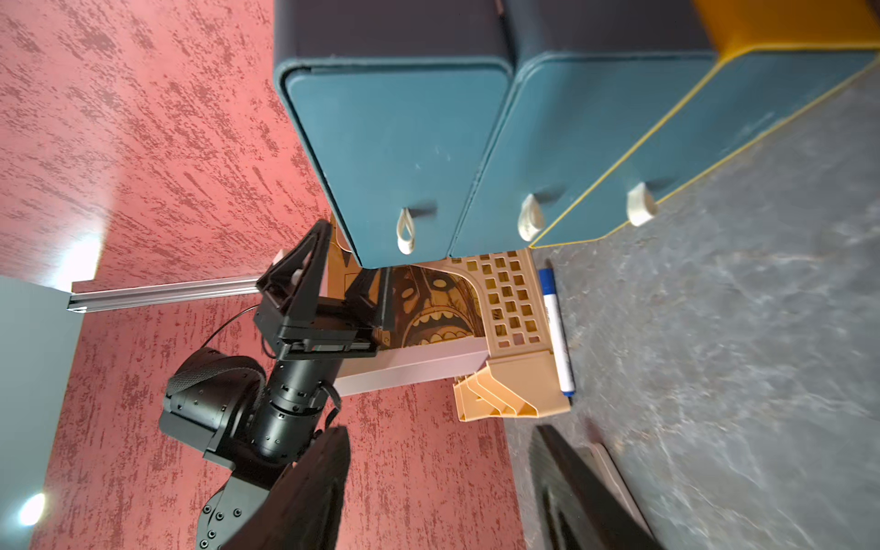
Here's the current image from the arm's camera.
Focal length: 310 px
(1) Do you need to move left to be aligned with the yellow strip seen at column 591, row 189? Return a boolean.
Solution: False
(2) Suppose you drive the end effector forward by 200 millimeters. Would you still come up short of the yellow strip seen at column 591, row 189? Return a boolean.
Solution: False
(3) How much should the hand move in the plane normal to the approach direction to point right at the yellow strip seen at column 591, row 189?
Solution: 93 millimeters to the right; 45 millimeters up
